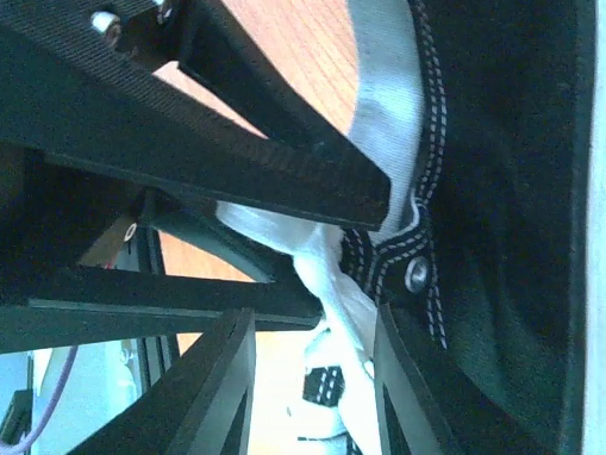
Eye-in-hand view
Before grasping, in my camera's picture, do I need to go up or down to point straight at the shoe seen at [497, 32]?
=> Up.
sideways offset the shoe seen at [497, 32] vs gripper
=> 44 millimeters to the right.
How much does the wrist need to advance for the fingertips to be even with the shoe seen at [497, 32]?
=> 47 millimeters.
